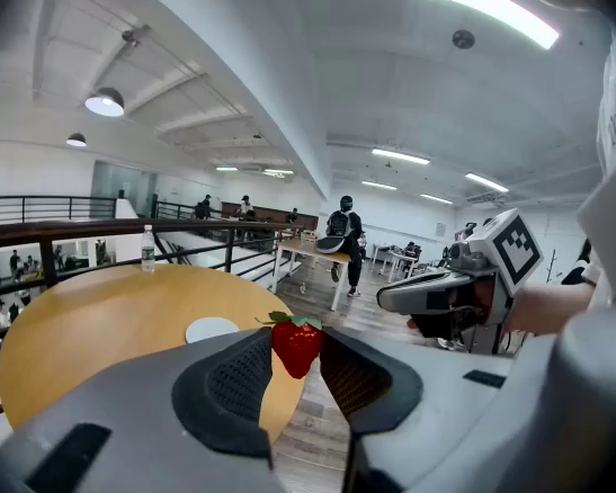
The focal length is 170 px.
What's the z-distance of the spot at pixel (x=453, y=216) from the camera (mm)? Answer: I'd estimate 5149mm.
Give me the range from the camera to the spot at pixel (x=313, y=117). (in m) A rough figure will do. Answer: It's 2.46m away.
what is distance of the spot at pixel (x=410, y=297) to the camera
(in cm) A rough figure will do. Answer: Depth: 18cm.
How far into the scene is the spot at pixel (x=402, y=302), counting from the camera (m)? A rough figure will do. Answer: Estimated at 0.18m.
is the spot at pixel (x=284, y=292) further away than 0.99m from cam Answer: Yes
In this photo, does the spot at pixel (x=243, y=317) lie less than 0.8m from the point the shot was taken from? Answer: Yes
